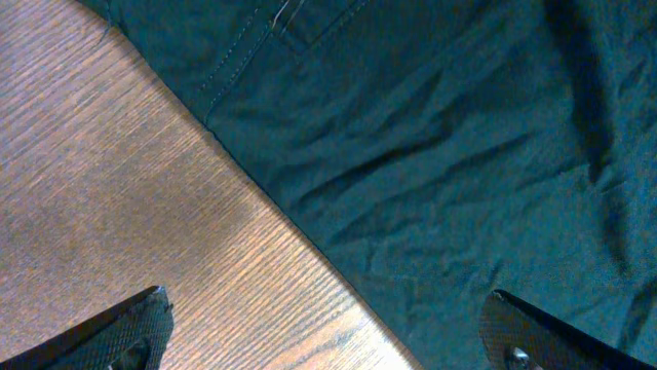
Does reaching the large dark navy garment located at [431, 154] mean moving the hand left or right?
right
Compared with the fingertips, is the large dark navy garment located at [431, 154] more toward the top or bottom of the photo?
top
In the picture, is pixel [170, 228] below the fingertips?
no
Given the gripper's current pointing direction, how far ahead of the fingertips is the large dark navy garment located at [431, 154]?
approx. 12.1 cm
